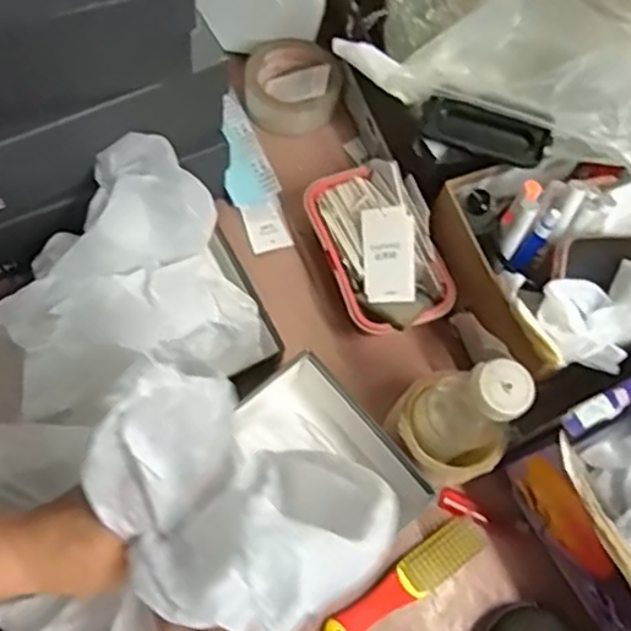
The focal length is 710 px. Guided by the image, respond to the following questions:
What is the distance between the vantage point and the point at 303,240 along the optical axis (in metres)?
0.73

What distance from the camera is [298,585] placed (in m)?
0.33

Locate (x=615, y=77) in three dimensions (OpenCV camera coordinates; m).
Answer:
(0.246, -0.197, 0.612)

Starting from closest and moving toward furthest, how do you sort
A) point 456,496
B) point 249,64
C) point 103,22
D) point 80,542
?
point 80,542 < point 103,22 < point 456,496 < point 249,64

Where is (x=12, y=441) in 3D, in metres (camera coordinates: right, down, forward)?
(-0.210, 0.087, 0.479)

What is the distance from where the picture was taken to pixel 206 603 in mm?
337

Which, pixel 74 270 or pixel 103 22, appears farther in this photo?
pixel 74 270

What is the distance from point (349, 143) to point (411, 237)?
0.556ft

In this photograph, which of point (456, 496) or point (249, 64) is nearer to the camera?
point (456, 496)

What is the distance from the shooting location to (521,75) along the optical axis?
633 millimetres

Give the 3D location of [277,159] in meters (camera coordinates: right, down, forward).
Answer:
(-0.043, -0.172, 0.785)

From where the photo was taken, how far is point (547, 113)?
2.056 feet

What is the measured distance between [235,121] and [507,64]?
0.28 metres

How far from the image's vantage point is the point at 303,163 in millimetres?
786

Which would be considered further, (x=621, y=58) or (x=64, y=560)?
(x=621, y=58)

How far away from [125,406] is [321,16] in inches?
21.57

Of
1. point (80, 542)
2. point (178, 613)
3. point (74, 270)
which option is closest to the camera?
point (178, 613)

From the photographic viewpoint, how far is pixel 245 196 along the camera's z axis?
732 millimetres

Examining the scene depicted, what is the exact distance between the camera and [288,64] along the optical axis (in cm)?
77.8

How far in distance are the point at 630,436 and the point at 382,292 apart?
23.2 cm

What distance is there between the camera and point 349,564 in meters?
0.33

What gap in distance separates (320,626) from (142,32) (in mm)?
485

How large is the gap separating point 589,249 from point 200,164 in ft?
1.15
